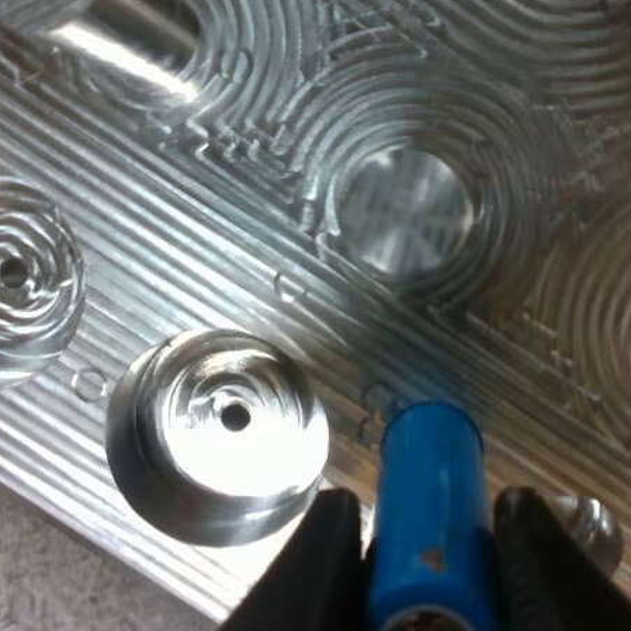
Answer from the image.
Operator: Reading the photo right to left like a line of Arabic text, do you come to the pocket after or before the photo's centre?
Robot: after
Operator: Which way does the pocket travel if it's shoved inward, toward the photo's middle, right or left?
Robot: right
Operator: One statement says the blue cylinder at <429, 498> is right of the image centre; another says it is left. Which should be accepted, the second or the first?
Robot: the first
